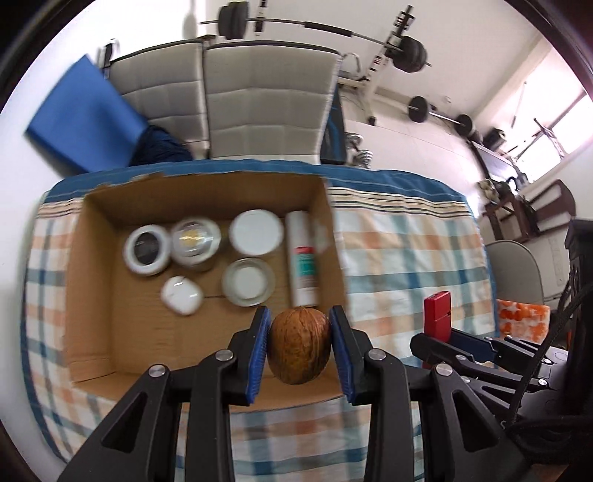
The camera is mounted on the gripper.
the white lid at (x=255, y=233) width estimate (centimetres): 7.9
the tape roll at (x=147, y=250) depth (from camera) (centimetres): 28.3
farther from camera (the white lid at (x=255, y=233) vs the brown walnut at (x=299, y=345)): white lid
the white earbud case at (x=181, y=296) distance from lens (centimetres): 28.8
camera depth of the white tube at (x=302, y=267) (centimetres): 32.3
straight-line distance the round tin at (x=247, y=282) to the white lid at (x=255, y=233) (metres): 0.070
